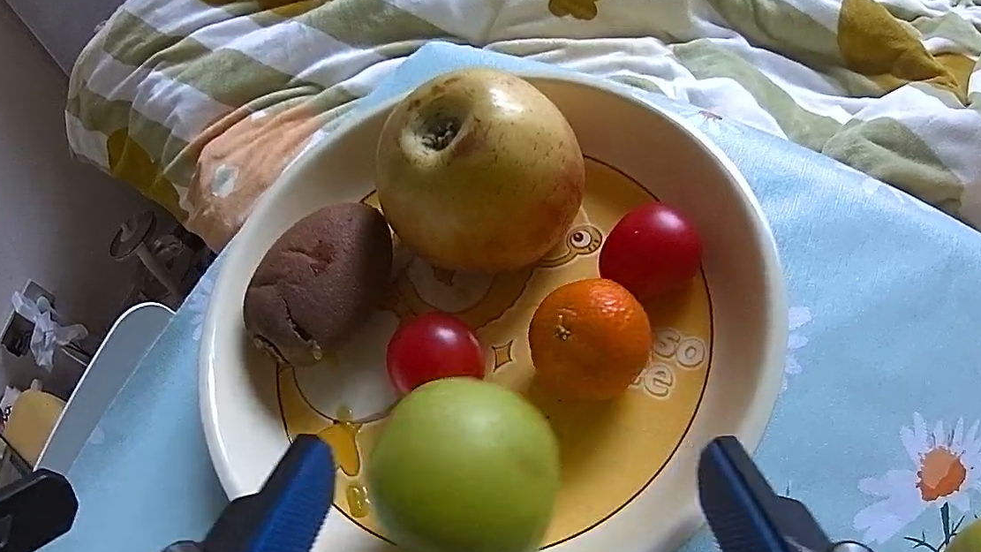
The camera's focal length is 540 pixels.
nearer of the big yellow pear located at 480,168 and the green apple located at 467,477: green apple
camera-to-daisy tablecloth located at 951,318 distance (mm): 159
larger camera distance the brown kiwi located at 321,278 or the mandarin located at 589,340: brown kiwi
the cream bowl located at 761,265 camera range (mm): 149
